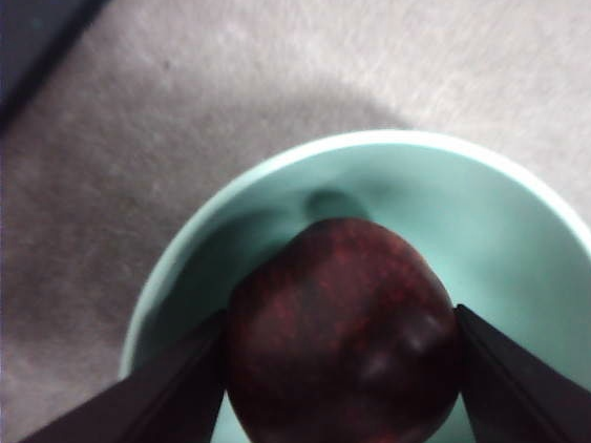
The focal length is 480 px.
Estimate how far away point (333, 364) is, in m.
0.097
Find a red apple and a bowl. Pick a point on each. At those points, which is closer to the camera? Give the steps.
Red apple: at (343, 355), depth: about 9.8 cm
Bowl: at (514, 255), depth: about 13.9 cm
Compare the depths: 9.8 < 13.9
Answer: red apple
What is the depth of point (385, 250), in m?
0.111
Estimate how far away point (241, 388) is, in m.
0.103
